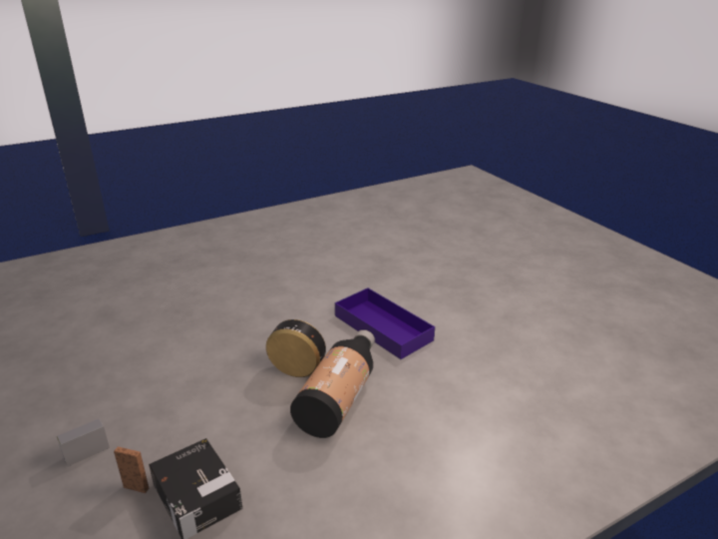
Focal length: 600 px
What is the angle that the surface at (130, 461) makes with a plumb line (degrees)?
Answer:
0
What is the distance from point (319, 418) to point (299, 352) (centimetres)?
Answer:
12
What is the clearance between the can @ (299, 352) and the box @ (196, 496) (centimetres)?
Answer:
17
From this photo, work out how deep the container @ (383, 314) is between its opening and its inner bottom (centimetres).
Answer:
3
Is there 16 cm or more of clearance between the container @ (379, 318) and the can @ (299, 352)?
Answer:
nope
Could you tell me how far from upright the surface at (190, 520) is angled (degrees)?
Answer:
0
